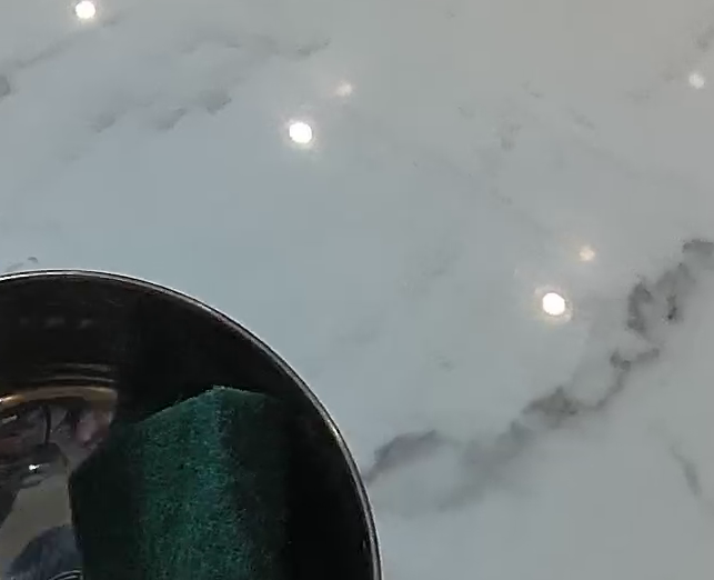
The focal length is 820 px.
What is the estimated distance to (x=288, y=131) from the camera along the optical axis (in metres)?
0.279

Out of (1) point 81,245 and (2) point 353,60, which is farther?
(2) point 353,60

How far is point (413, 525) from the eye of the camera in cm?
22.5

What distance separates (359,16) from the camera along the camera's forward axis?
0.308m

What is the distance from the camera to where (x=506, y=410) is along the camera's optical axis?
0.244 meters

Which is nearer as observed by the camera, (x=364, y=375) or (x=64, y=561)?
(x=64, y=561)

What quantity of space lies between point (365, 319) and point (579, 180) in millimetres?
96

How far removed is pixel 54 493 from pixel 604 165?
0.217 meters

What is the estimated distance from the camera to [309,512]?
144 mm

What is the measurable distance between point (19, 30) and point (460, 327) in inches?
7.77

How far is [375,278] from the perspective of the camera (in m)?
0.258

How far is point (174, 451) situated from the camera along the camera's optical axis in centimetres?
13.9

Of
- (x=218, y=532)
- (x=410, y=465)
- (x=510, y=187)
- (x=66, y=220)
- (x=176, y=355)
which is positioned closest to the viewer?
(x=218, y=532)

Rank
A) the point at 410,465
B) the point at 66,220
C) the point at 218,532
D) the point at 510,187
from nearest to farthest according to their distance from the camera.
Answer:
the point at 218,532 < the point at 410,465 < the point at 66,220 < the point at 510,187

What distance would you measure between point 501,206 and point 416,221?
3.0 cm

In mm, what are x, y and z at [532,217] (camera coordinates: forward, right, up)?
(275, 59, 25)

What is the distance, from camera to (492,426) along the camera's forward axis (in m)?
0.241

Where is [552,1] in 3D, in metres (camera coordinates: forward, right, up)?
(0.325, 0.083, 0.121)

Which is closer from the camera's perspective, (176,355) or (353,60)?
(176,355)

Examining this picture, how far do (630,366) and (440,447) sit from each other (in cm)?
7.0

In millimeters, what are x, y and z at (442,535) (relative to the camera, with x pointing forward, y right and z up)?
(225, 25, -67)

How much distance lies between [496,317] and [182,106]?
0.127 m

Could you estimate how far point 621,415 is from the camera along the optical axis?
24.8cm
